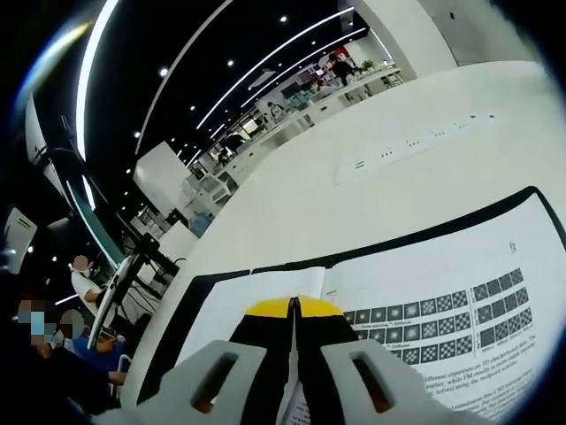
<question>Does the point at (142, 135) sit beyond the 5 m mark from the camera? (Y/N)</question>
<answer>N.</answer>
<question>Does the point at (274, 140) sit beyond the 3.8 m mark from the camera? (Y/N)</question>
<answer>N.</answer>
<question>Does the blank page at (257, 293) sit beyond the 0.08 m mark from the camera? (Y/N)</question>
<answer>Y.</answer>
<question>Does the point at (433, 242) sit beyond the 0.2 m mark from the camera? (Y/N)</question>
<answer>N.</answer>
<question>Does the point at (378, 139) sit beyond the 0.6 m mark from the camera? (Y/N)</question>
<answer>N.</answer>
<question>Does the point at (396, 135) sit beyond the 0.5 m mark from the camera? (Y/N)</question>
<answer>N.</answer>
